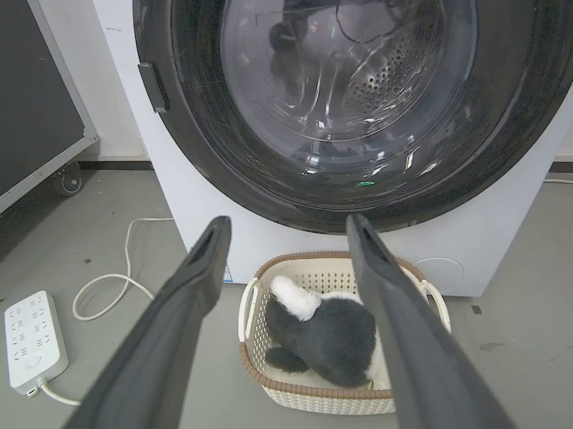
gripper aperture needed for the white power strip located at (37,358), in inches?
I'd say 4.5in.

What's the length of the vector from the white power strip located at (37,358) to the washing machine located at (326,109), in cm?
Looks like 71.6cm.

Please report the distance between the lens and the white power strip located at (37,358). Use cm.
The camera is 54.8cm from the white power strip located at (37,358).

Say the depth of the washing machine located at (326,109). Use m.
That's 0.428m.

